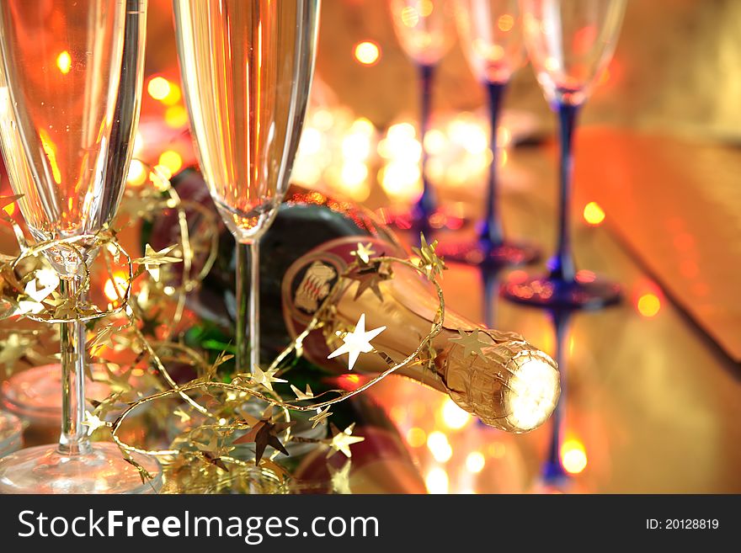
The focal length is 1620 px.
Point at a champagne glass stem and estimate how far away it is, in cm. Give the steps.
Pixel: (564, 198)
Edges: (562, 280), (567, 103)
Size in the image = √((567 - 562)² + (280 - 103)²) = 177 px
Real size ≈ 10.4 cm
Depth = focal length × real size / size in the image = 1620 × 10.4 / 177 = 95.2 cm
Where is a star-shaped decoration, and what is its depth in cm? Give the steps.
Pixel: (265, 434)
Edges: (234, 443), (295, 421)
Size in the image = √((295 - 234)² + (443 - 421)²) = 65 px
Real size ≈ 2.4 cm
Depth = focal length × real size / size in the image = 1620 × 2.4 / 65 = 59.8 cm
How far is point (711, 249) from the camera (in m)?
0.95
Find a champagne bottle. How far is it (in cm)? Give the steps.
Pixel: (388, 304)
Edges: (166, 213), (553, 405)
Size in the image = √((553 - 166)² + (405 - 213)²) = 432 px
Real size ≈ 18.7 cm
Depth = focal length × real size / size in the image = 1620 × 18.7 / 432 = 70.1 cm
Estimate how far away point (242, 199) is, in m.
0.62
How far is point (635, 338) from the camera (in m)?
0.82
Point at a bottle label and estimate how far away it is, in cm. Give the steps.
Pixel: (320, 281)
Edges: (286, 327), (359, 236)
Size in the image = √((359 - 286)² + (327 - 236)²) = 117 px
Real size ≈ 5.3 cm
Depth = focal length × real size / size in the image = 1620 × 5.3 / 117 = 73.4 cm
